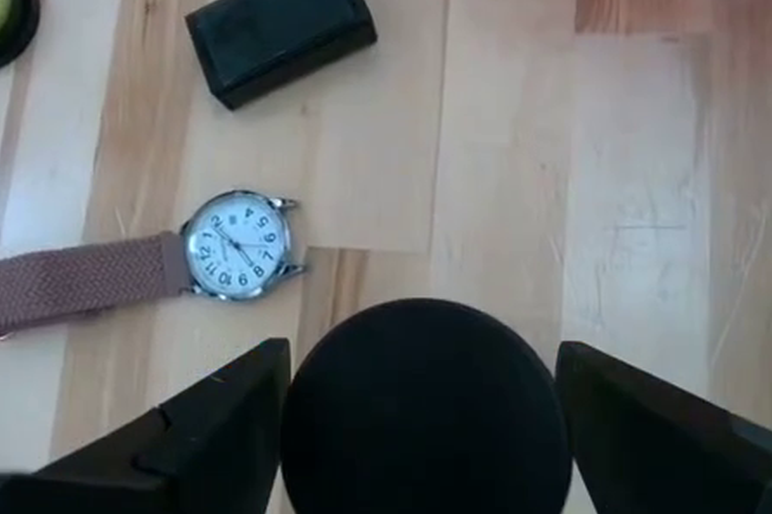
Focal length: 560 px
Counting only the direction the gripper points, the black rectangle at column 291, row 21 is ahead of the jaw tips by 5 in.
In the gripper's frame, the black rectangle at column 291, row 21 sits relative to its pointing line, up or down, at 3 in up.
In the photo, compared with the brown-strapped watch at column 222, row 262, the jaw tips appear lower.
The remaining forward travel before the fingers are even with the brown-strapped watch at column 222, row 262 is 3 in.
